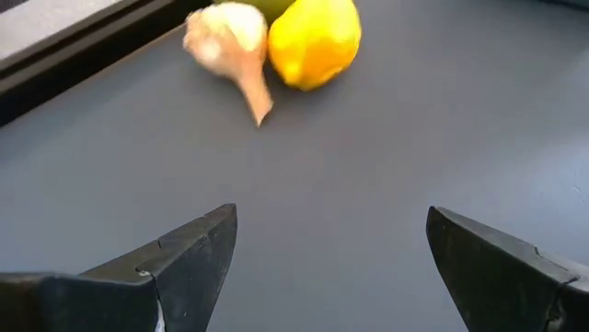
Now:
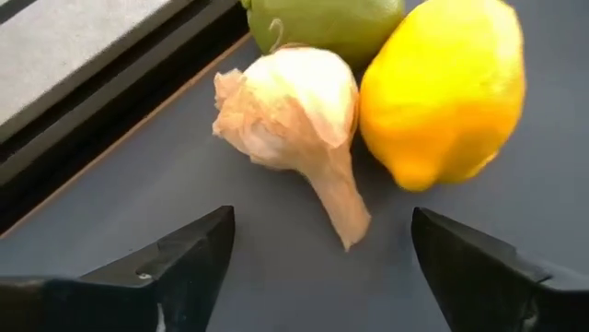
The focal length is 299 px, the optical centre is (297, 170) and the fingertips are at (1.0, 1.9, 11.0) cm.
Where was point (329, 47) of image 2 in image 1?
[254, 4]
